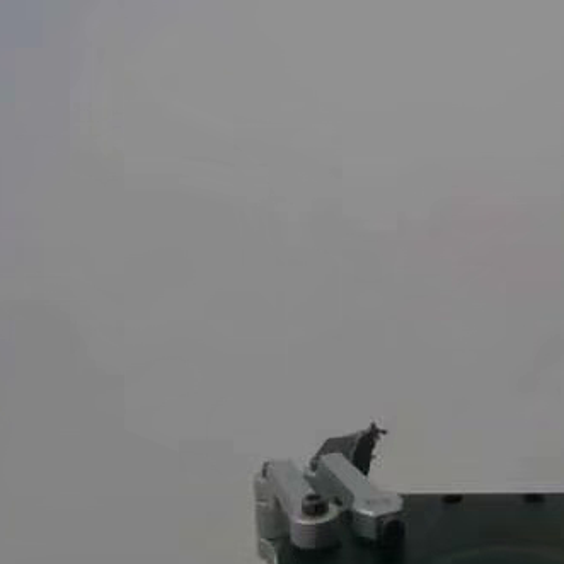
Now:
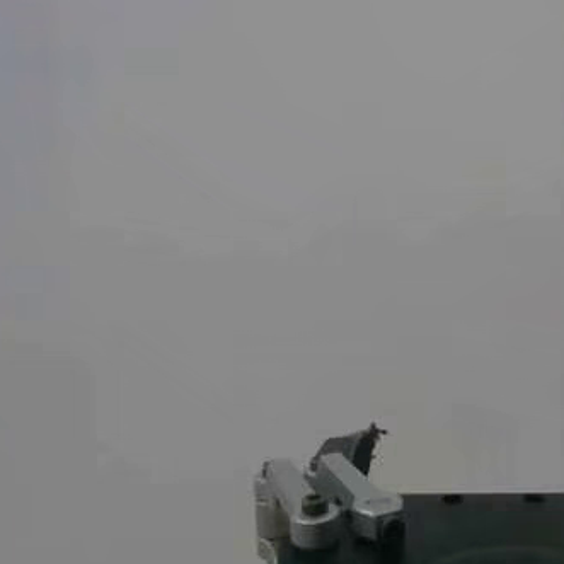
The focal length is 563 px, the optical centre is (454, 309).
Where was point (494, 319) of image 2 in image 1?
[458, 288]
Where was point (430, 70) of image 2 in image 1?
[397, 37]
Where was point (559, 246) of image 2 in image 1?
[524, 217]
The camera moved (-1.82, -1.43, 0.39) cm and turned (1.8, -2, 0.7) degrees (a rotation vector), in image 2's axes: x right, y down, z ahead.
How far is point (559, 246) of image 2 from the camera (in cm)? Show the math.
In image 1: (524, 217)
Lens distortion: small
With the camera's turn undone = (524, 217) rotated by (-1.8, 2, -0.7) degrees = (543, 234)
Disparity in x = 543 - 559 = -16 px
Pixels from centre = 543 - 454 = 89 px
Depth = (focal length × move right - pixels from centre × move ahead) / disparity = (563 × (-1.82) - 89 × 0.39) / (-16) = (-1024.66 - 34.71) / (-16) = -1059.37 / (-16) = 66.2 cm
